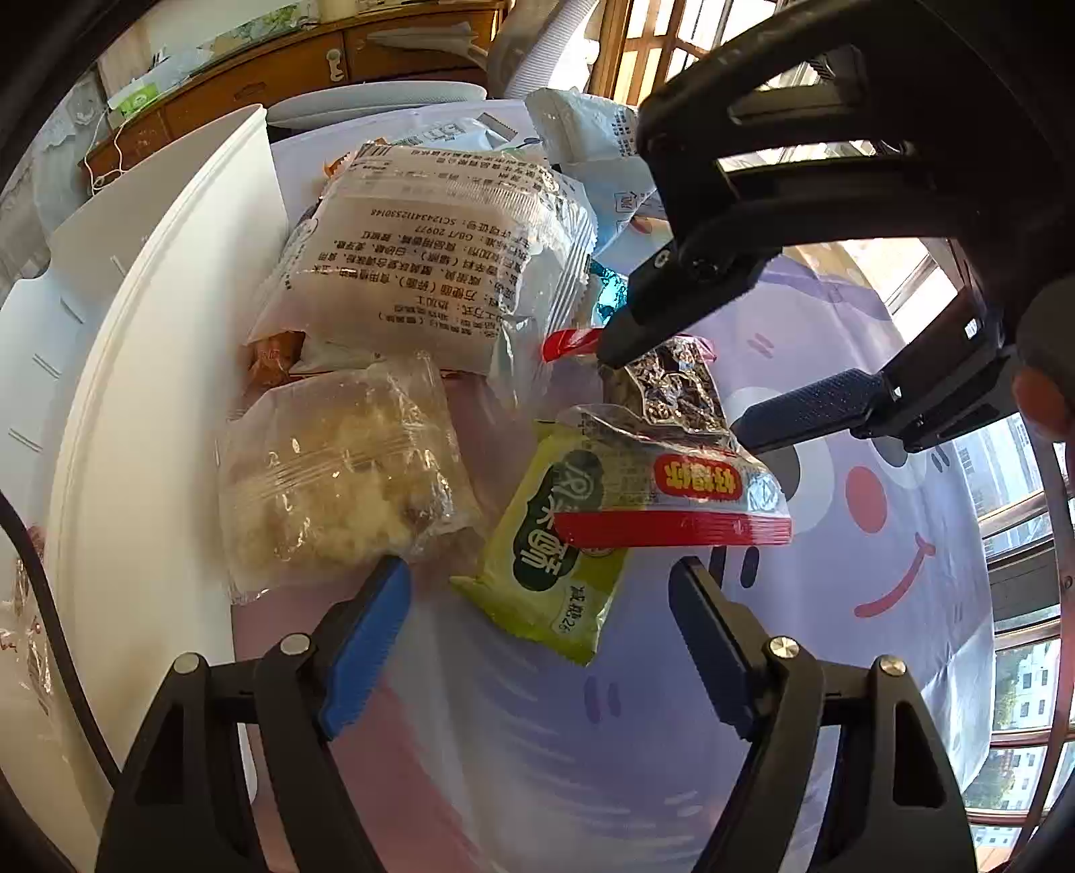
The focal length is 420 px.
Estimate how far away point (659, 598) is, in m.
0.131
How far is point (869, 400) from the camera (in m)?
0.096
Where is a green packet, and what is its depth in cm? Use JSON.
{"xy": [543, 589], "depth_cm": 11.4}
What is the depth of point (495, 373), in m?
0.132
